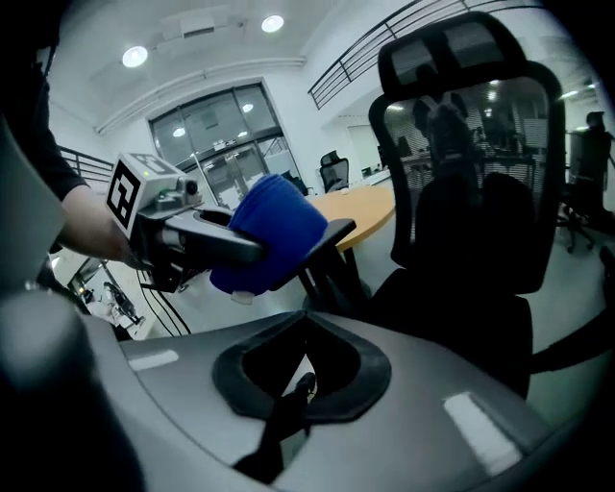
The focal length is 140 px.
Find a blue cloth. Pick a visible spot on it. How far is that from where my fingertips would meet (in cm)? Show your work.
Where the fingertips would meet: pixel (299, 307), depth ≈ 10.7 cm
Blue cloth: pixel (274, 214), depth ≈ 13.3 cm
Forward = object depth − fingertip depth = 13.3 − 10.7 = 2.6 cm
Right of the fingertips ≈ -2.5 cm
Down from the fingertips ≈ -7.7 cm
Distance = √(forward² + right² + down²) = √(2.6² + (-2.5)² + (-7.7)²) = 8.5 cm
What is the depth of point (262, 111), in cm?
344.7
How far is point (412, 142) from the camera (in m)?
0.295
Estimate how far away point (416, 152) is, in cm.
29.8
